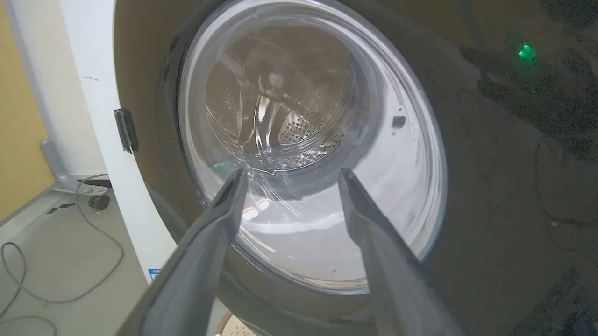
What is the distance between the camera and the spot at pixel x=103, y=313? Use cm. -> 52.4cm
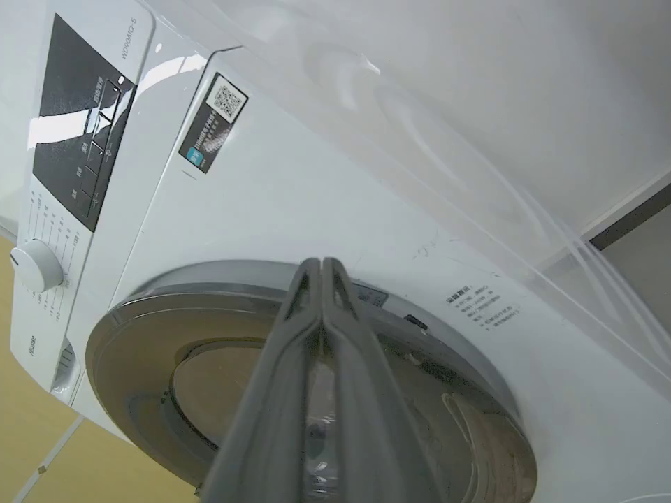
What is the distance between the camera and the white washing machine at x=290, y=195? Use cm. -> 24.1cm
